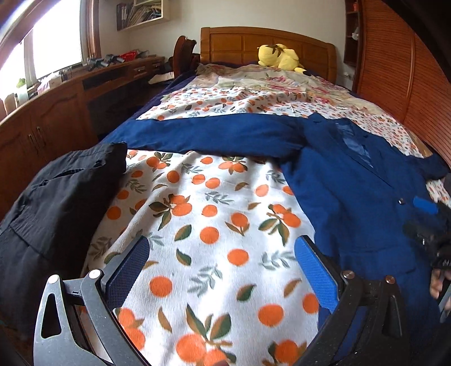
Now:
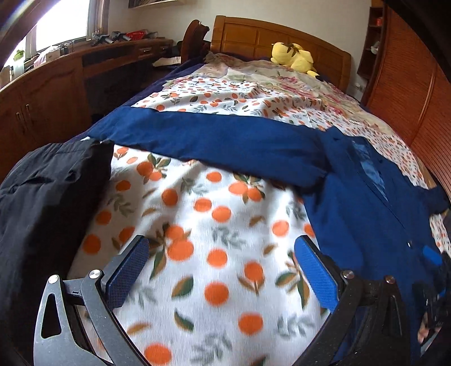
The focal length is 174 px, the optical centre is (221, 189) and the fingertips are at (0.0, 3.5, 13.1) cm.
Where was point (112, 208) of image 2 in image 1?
[129, 188]
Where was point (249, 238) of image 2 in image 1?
[236, 198]
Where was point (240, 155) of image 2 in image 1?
[227, 142]
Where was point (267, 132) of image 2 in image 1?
[248, 122]
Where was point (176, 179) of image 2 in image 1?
[177, 164]
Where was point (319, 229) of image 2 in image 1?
[296, 188]
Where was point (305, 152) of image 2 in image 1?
[281, 133]
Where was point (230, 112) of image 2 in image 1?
[220, 114]
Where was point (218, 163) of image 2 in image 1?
[209, 150]
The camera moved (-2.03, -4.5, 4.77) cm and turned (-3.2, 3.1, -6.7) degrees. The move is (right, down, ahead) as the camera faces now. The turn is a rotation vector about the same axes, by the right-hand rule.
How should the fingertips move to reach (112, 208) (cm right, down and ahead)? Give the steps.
In image 1: (129, 188)
Lens distortion: too large to triangulate
Depth by eye ≈ 15.5 cm
Right of the camera ≈ -11.3 cm
Down from the camera ≈ 2.0 cm
Offset = (right, down, depth) − fingertips = (-11.3, 2.0, 15.5) − (0.0, 3.5, 13.1) = (-11.3, -1.5, 2.4) cm
Between the fingers? no
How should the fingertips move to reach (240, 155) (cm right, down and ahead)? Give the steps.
In image 1: (227, 142)
Lens distortion: small
With the camera's turn undone = (227, 142) rotated by (3.2, -3.1, 6.7) degrees = (224, 132)
Disparity in y = 132 − 155 = -23 px
Pixels from centre = 132 − 189 = -57 px
Depth = (focal length × move down − pixels from centre × move ahead) / disparity = (174 × (-4.5) − (-57) × 4.77) / (-23) = (-783 − (-271.89)) / (-23) = -511.11 / (-23) = 22.2 cm
Right of the camera ≈ 2.6 cm
Down from the camera ≈ -4.4 cm
Offset = (right, down, depth) − fingertips = (2.6, -4.4, 22.2) − (0.0, 3.5, 13.1) = (2.6, -7.9, 9.1) cm
Between the fingers? no
